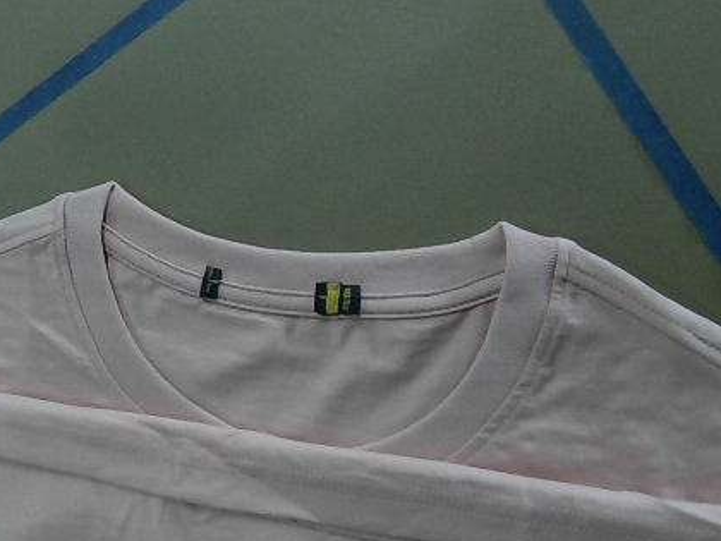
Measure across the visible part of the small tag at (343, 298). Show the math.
Actual span ≈ 1.7 cm
Endpoints: (315, 298), (359, 298)
Apparent span = 359 - 315 = 44 px
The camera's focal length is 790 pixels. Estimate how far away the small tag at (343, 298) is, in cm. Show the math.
Distance = focal length × actual span / apparent span = 790 × 1.7 / 44 = 30.5 cm
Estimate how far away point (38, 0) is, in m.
0.335
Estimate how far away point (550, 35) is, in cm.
27.6
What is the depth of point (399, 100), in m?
0.291
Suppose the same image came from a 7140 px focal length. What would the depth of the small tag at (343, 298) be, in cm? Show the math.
Distance = focal length × actual span / apparent span = 7140 × 1.7 / 44 = 275.9 cm
